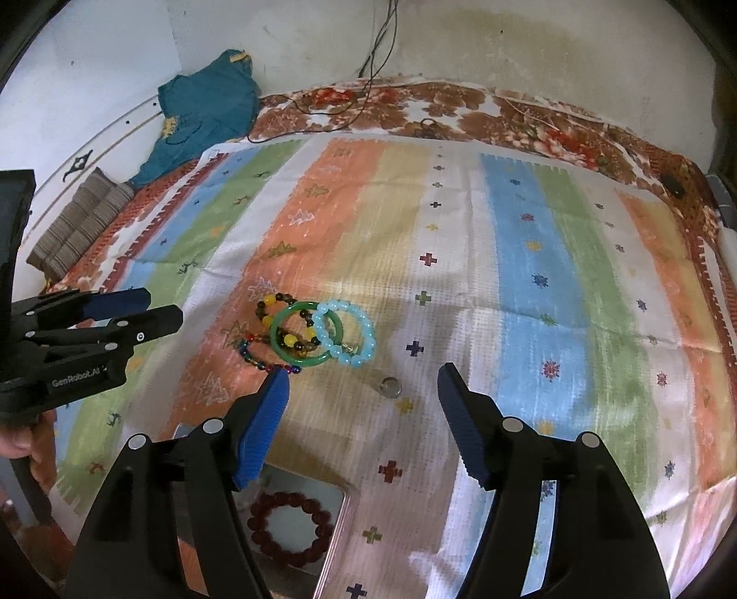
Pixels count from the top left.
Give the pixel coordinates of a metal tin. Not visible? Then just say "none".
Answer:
(343, 512)
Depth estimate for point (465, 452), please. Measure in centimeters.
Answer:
8.1cm
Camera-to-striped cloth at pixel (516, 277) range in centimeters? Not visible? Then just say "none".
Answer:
30.1cm
